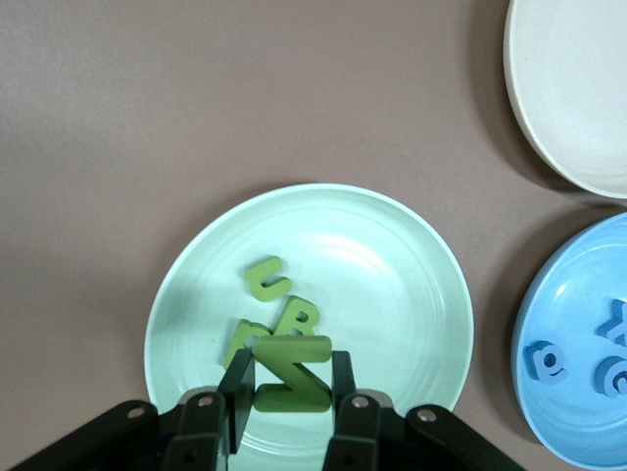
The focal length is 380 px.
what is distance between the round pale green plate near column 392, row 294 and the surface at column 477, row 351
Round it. roughly 9 cm
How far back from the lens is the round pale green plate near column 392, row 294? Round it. roughly 25 cm
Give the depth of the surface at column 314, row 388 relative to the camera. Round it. roughly 15 cm
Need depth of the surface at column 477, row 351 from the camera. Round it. roughly 28 cm
